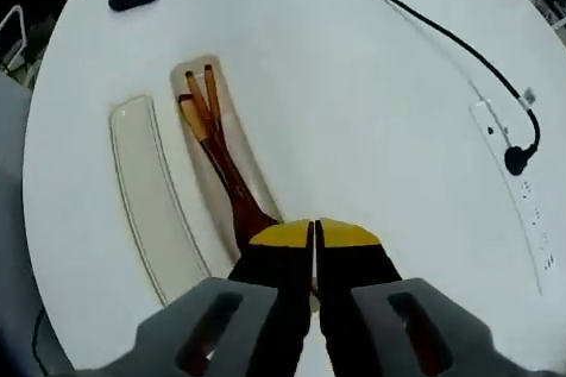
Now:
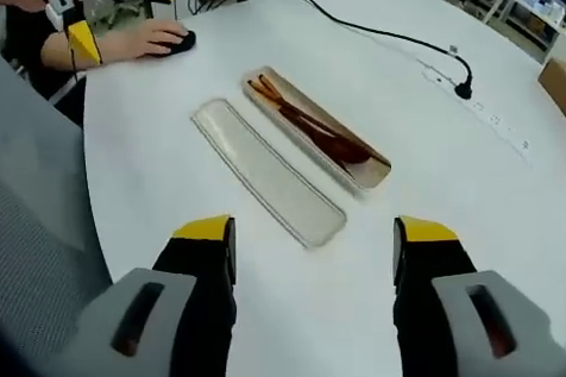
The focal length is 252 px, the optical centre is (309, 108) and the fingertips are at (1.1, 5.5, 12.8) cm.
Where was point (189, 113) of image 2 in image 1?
[109, 107]
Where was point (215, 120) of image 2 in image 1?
[128, 127]
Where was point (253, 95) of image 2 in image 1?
[182, 101]
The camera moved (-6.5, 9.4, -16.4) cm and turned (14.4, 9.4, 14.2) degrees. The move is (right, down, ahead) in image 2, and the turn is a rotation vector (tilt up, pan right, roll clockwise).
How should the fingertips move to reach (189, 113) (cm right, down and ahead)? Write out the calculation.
Match in image 1: (109, 107)
Lens distortion: too large to triangulate
Estimated depth ~ 32.2 cm
Right of the camera ~ -16.6 cm
Down from the camera ~ 0.7 cm
From the fingertips = (right, down, depth) - fingertips = (-16.6, 0.7, 32.2) - (1.1, 5.5, 12.8) = (-17.7, -4.8, 19.4) cm
If I closed now, would that point be between the fingertips? no
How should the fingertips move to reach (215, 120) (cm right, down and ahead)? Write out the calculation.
Match in image 1: (128, 127)
Lens distortion: too large to triangulate
Estimated depth ~ 31.7 cm
Right of the camera ~ -12.3 cm
Down from the camera ~ 1.7 cm
From the fingertips = (right, down, depth) - fingertips = (-12.3, 1.7, 31.7) - (1.1, 5.5, 12.8) = (-13.4, -3.8, 18.9) cm
If I closed now, would that point be between the fingertips? no
